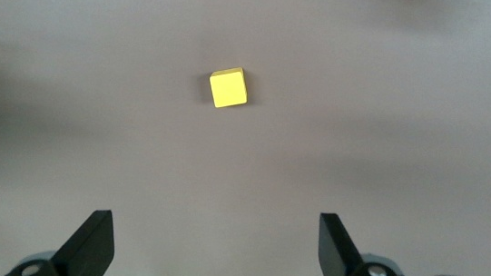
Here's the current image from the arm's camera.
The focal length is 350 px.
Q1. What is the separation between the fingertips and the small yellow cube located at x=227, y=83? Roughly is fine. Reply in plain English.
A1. The small yellow cube located at x=227, y=83 is 15 inches away.

